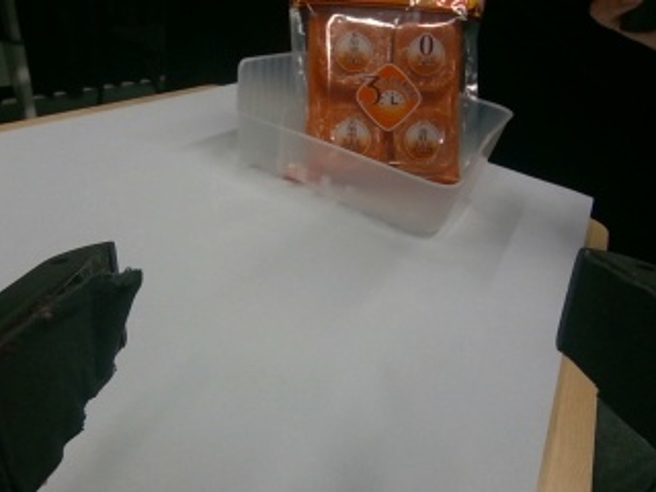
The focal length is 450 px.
distance from camera to the tray @ (357, 175)?
1: 13.4cm 2: 22.5cm 3: 38.0cm 4: 7.9cm
-> 3
how far past the surface at (634, 320) is the packet @ (388, 93), depth-wise
1: 70.2cm 2: 32.0cm 3: 47.4cm 4: 21.6cm
-> 2
Which is closest to the camera between the surface at (1, 58) and the surface at (89, 76)?
1: the surface at (89, 76) 2: the surface at (1, 58)
-> 2
Taking the surface at (124, 306) as the closer one, how much farther is the surface at (37, 70)?
1: 200.5cm 2: 354.0cm 3: 1103.4cm 4: 625.0cm
-> 1
